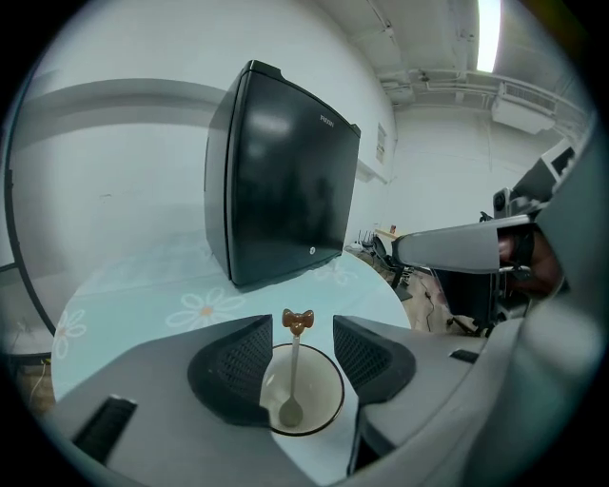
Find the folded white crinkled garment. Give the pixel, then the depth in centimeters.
folded white crinkled garment not visible
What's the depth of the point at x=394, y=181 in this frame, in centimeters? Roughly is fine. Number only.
226
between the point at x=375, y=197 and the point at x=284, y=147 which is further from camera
point at x=375, y=197
